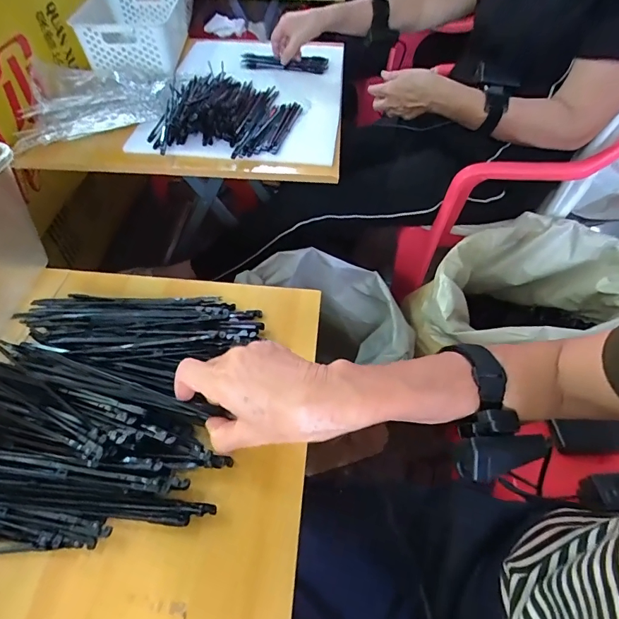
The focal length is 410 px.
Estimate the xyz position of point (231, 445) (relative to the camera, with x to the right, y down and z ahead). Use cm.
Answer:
(-5.8, 10.1, 30.2)

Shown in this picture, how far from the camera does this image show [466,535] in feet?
1.27

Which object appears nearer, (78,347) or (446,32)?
(78,347)

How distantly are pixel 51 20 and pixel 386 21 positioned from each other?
69.0cm

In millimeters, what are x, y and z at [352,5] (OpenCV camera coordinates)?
(89, -633, 846)

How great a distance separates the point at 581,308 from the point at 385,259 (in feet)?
1.37

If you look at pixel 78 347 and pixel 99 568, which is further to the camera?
pixel 78 347

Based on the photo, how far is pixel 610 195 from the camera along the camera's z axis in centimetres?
130.4

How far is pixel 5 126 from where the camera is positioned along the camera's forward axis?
756 mm

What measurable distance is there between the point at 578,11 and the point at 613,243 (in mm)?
369

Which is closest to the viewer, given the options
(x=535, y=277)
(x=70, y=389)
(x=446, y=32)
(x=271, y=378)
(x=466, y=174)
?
(x=271, y=378)

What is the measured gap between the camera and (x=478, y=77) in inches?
25.84

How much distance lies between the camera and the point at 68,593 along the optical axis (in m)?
0.29

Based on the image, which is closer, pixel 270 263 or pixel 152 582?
pixel 152 582

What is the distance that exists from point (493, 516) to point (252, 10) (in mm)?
1509

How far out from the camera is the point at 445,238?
0.85 meters

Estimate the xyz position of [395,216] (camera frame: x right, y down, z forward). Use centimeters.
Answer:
(16.7, -18.1, 79.9)

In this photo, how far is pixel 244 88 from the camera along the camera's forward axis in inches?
33.33

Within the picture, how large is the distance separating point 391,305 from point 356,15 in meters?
0.62

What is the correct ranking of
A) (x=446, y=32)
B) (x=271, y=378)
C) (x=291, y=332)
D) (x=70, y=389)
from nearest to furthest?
(x=271, y=378), (x=70, y=389), (x=291, y=332), (x=446, y=32)

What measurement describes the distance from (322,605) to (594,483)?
42.1 centimetres

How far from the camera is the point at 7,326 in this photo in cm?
42.0

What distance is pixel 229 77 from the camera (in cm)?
81.4
